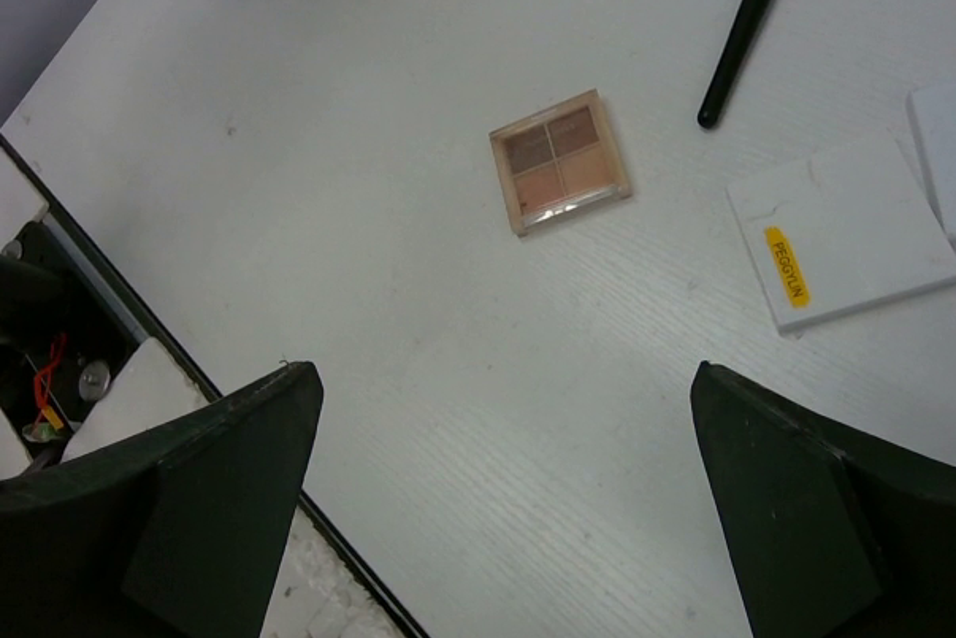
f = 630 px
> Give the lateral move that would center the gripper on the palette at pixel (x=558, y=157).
3.0cm right
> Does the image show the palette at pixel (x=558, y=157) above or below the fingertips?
above
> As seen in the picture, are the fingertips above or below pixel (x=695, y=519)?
above
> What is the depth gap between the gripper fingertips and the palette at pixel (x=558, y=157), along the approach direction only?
20.0cm
